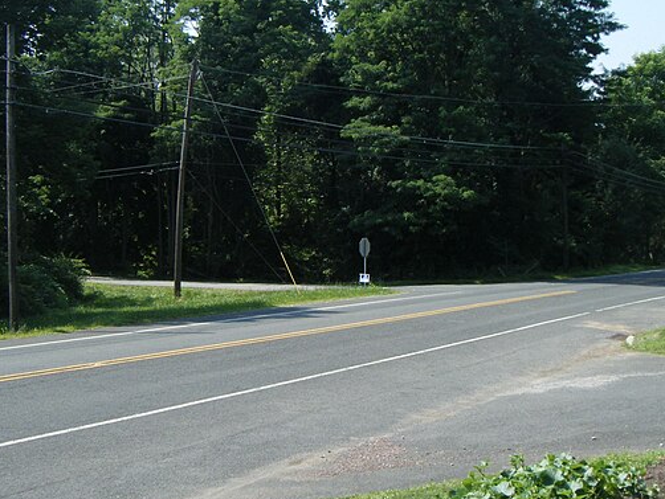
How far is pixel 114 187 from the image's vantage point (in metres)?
59.4

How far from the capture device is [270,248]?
55.6 m

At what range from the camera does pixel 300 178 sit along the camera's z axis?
5372 cm

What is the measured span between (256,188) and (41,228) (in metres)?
15.9

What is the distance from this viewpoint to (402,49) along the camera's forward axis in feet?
163

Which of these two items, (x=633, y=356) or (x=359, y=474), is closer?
(x=359, y=474)

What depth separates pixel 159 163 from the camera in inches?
2108

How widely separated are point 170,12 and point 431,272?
947 inches

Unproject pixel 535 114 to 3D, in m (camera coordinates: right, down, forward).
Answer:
(12.12, -8.08, 52.84)

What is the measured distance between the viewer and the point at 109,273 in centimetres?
5971

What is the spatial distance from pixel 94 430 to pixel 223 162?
44.2m

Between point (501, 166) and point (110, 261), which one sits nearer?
point (501, 166)

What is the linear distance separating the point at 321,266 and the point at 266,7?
15.8 metres

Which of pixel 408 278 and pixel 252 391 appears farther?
pixel 408 278

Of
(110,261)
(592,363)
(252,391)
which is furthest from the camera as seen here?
(110,261)

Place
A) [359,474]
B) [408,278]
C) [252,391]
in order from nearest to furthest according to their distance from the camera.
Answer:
[359,474]
[252,391]
[408,278]

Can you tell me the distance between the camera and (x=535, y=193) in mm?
54625

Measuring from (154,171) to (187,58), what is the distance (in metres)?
9.71

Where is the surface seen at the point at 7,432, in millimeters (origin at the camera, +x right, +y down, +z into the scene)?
(-3756, 2109, 10140)

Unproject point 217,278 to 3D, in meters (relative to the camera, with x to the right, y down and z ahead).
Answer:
(-7.17, 1.81, 55.04)

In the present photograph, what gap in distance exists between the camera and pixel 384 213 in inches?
1900

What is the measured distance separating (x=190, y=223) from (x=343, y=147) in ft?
42.8

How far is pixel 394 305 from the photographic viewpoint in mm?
27979
